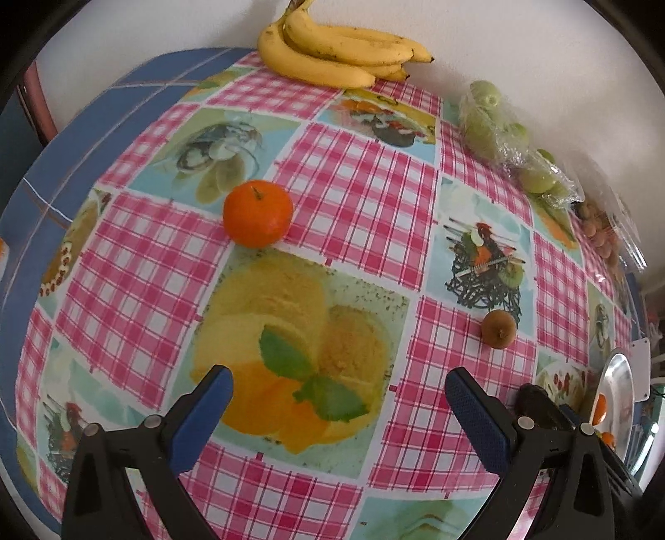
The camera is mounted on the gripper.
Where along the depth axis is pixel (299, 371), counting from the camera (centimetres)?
Estimated at 12.8 centimetres.
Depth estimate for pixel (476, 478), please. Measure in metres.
Estimated at 0.121 metres.
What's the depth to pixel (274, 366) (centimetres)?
Somewhere near 12.6 centimetres.
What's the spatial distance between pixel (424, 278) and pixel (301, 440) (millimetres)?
Best guess: 122 millimetres.
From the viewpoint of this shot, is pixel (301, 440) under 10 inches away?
Yep
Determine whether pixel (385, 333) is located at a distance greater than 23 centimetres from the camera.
Nope
